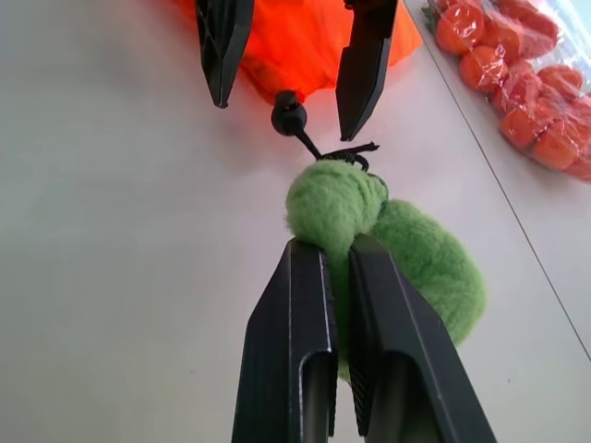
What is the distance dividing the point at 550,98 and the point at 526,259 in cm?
15.4

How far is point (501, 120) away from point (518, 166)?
45mm

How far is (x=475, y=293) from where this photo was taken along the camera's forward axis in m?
0.100

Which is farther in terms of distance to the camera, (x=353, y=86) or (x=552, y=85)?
(x=552, y=85)

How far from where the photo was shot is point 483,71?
324mm

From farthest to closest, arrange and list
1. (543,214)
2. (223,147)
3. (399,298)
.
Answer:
1. (543,214)
2. (223,147)
3. (399,298)

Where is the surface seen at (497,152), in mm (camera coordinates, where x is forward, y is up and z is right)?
(309, 57, 175)

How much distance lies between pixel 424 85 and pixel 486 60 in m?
0.076

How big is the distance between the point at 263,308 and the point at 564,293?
0.956ft

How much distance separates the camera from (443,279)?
0.333ft

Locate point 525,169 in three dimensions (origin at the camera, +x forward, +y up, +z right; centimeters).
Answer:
(32.0, 4.5, 20.7)

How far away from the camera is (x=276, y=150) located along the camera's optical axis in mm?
193

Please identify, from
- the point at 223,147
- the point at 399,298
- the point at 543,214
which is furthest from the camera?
the point at 543,214

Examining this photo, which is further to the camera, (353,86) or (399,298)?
(353,86)

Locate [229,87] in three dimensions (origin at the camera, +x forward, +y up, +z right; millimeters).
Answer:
(144, 53, -25)

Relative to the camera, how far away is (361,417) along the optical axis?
0.069 m

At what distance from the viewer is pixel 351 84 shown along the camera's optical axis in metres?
0.193

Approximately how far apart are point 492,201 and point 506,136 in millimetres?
93

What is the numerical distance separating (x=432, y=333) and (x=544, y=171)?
0.351m

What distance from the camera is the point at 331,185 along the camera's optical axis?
86 millimetres

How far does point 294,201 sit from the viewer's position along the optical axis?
0.084 m

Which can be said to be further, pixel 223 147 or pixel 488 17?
pixel 488 17

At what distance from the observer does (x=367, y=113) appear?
188mm
